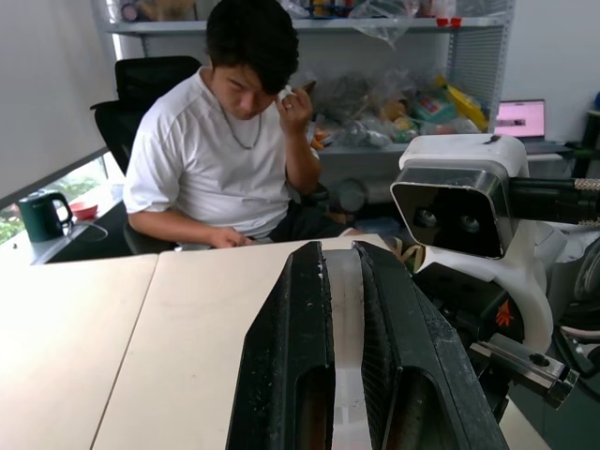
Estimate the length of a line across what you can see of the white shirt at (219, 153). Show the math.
Actual size ≈ 39.5 cm
Endpoints: (136, 137), (285, 167)
Apparent size = √((285 - 136)² + (167 - 137)²) = 152 px
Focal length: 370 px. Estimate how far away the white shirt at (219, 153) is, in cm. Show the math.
Depth = focal length × actual size / apparent size = 370 × 39.5 / 152 = 96.2 cm
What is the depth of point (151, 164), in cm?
86.4
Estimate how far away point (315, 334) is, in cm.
6.3
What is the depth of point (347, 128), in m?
1.50
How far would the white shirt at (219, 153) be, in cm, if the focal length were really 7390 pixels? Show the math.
Depth = focal length × actual size / apparent size = 7390 × 39.5 / 152 = 1920.4 cm
